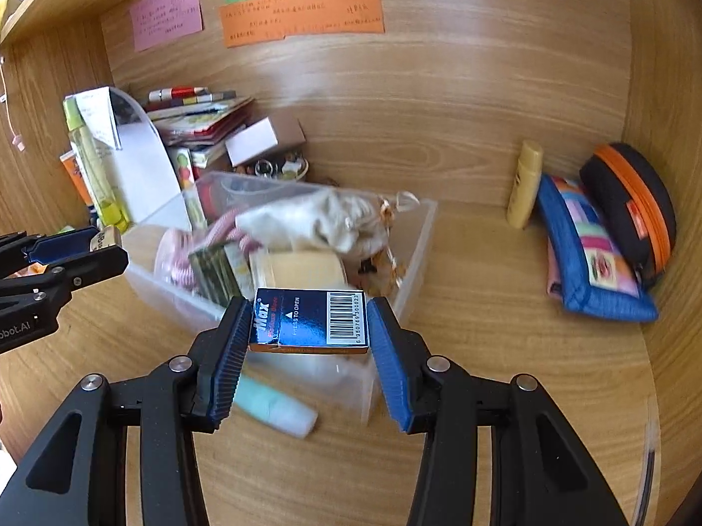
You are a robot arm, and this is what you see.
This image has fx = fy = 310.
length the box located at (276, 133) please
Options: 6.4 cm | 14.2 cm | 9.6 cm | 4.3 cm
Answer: 9.6 cm
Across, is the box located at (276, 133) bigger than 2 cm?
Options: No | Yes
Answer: Yes
